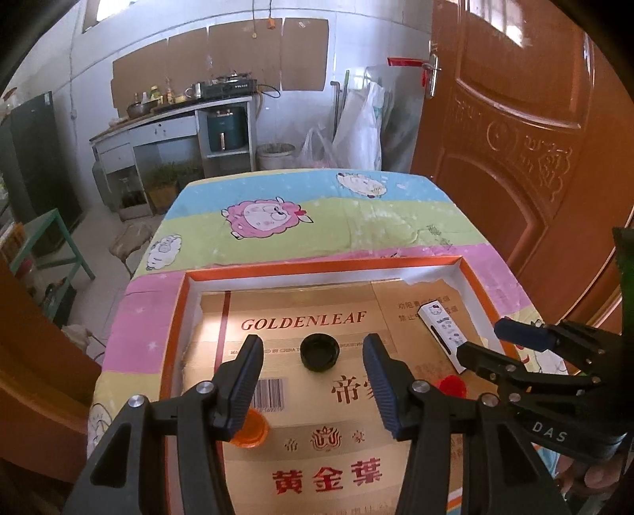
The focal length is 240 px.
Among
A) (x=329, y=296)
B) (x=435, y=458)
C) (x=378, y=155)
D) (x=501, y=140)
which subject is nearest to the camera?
(x=435, y=458)

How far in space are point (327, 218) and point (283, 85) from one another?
175.1 centimetres

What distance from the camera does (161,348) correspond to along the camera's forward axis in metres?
0.187

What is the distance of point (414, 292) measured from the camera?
24.3 cm

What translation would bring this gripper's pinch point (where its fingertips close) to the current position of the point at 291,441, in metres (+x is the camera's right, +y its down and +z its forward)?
(-0.016, 0.082, 0.013)

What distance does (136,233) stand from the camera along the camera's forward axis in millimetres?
924

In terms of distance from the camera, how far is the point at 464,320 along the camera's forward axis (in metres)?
0.220

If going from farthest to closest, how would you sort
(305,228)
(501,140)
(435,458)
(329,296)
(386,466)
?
1. (501,140)
2. (305,228)
3. (329,296)
4. (386,466)
5. (435,458)

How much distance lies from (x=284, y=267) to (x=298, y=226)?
11.6cm

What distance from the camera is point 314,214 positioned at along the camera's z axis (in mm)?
346

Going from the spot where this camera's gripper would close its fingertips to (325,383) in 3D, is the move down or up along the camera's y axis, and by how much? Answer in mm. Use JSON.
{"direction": "down", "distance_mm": 47}

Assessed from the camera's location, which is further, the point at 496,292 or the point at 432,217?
the point at 432,217

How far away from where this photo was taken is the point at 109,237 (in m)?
1.358

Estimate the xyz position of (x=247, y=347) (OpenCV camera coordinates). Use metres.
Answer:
(-0.030, 0.032, 0.105)

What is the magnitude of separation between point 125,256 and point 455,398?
3.976 ft

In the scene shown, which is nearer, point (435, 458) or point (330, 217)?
point (435, 458)

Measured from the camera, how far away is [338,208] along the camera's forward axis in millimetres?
360

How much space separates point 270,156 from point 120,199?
1.255 metres

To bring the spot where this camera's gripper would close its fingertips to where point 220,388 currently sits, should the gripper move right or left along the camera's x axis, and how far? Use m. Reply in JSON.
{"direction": "left", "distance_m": 0.034}

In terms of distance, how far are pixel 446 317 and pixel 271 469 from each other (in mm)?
201

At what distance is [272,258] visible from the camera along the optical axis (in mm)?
280

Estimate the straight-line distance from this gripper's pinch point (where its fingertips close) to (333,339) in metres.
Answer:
0.062

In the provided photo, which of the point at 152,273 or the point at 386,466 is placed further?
the point at 152,273

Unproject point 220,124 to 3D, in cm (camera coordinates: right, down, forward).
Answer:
(-59.9, -97.0, 124.9)

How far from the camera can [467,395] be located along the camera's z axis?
165 millimetres

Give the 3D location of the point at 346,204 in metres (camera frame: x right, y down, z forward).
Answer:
(0.050, -0.113, 0.368)

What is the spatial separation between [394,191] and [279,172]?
0.756 feet
